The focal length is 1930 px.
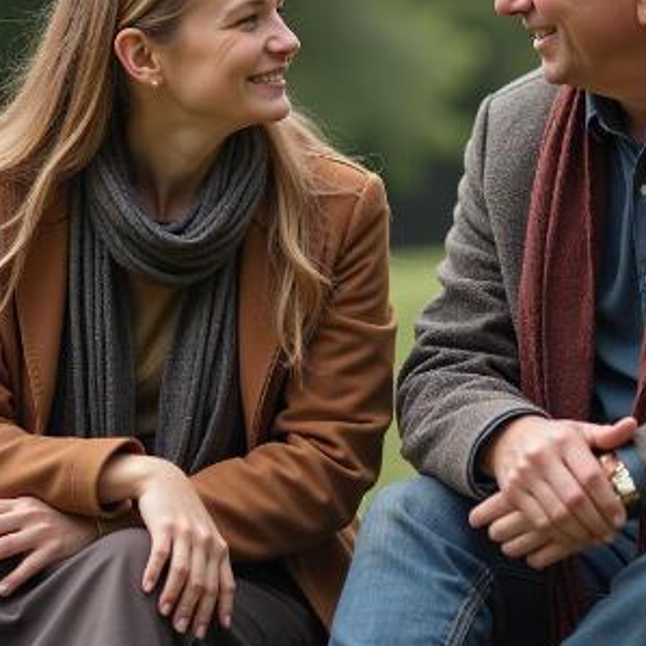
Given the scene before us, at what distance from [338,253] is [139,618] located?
32.7 inches

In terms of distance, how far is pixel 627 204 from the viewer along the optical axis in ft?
10.8

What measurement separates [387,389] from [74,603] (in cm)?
75

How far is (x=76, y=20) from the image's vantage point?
3.54 metres

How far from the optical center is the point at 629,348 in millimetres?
3305

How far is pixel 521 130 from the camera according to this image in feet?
11.4

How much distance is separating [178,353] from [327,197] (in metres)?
0.40

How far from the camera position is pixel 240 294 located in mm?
3478

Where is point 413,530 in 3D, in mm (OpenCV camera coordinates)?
(145, 331, 3094)

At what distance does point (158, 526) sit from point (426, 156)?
3178cm

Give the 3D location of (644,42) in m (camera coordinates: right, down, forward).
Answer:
(0.55, -0.48, 3.24)

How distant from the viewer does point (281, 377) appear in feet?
11.3

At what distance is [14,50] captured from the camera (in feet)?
14.2

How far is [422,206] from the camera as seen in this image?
3997cm

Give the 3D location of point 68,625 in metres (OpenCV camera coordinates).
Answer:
(-0.39, 0.47, 3.04)

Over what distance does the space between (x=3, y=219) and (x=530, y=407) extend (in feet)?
3.40

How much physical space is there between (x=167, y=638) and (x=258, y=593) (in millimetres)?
292

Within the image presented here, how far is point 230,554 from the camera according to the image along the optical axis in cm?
331
